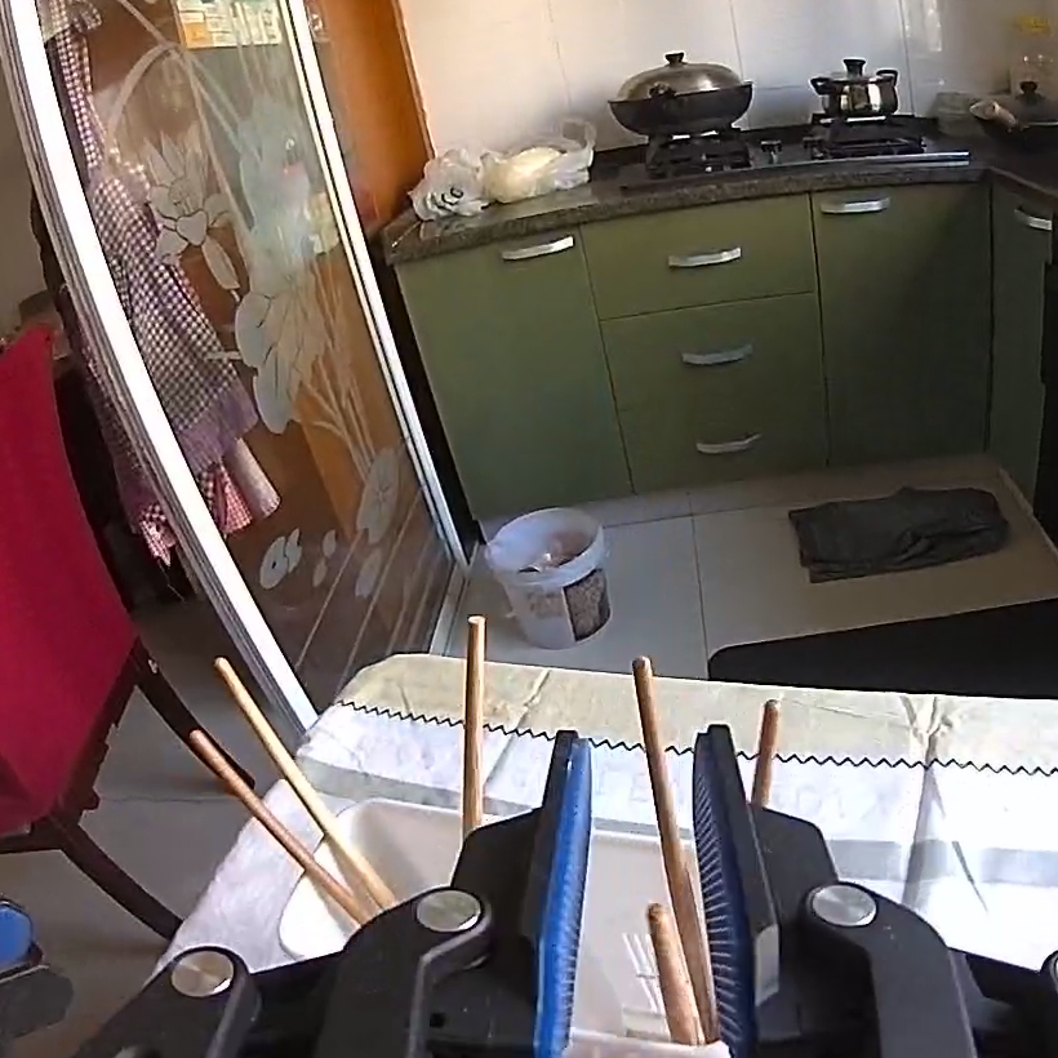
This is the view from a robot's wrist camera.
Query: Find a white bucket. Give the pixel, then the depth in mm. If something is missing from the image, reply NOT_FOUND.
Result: (x=552, y=574), 1523 millimetres
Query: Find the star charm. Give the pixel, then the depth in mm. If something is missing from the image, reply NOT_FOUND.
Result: NOT_FOUND
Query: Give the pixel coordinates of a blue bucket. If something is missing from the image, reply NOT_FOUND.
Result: NOT_FOUND
